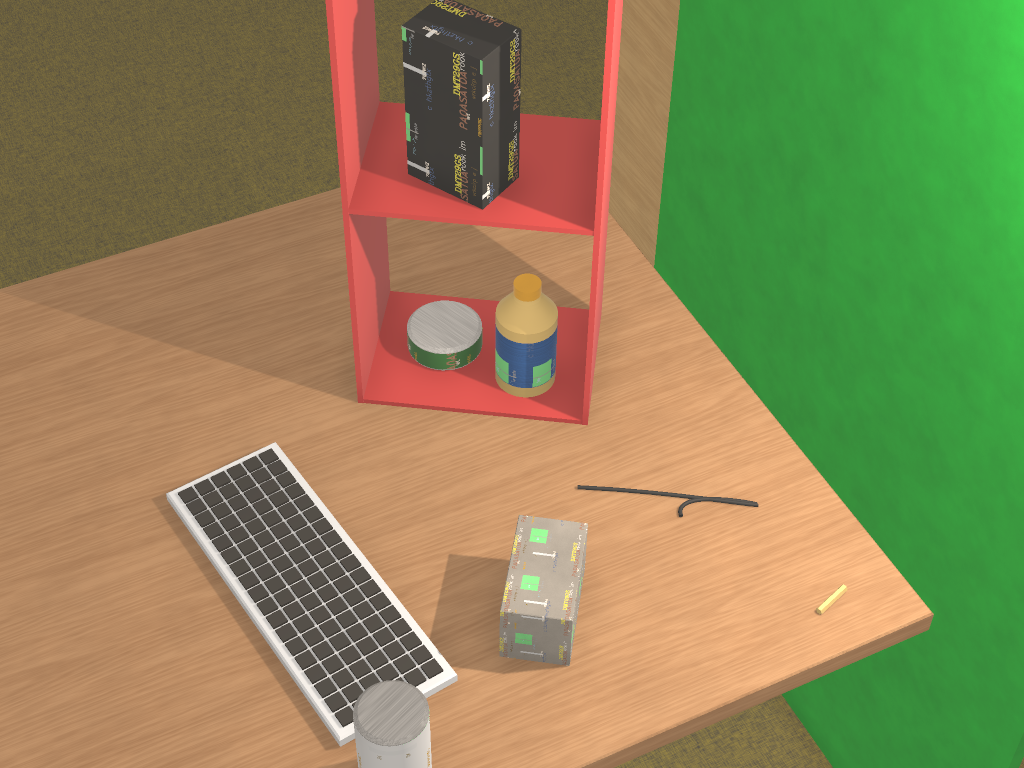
Give me the depth of the box at (462, 100).
=> 5.2 ft
For this image, determine the depth of the spot at pixel (562, 642).
=> 5.3 ft
How far off is the spot at pixel (547, 550) from whoever took this picture?
=> 5.4 ft
nearer the camera? the spot at pixel (838, 167) or the keyboard at (306, 586)
=> the keyboard at (306, 586)
Depth of the spot at pixel (367, 331) from the viewer?
=> 6.1 ft
